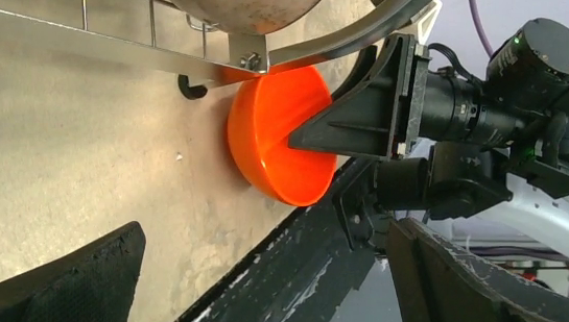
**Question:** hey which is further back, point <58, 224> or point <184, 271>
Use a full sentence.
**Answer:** Between point <58, 224> and point <184, 271>, the greater distance from the camera belongs to point <184, 271>.

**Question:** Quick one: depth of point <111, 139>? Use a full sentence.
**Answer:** Relative to the camera, point <111, 139> sits at a depth of 26.5cm.

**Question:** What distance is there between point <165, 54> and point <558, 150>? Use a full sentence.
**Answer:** distance from point <165, 54> to point <558, 150> is roughly 30.9cm

